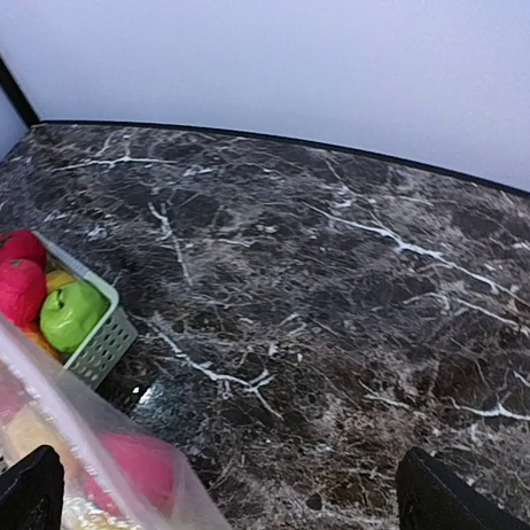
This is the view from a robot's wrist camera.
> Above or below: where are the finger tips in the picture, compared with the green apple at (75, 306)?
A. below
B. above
A.
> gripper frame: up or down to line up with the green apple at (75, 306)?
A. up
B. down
B.
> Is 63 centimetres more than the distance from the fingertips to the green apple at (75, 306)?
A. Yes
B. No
A.
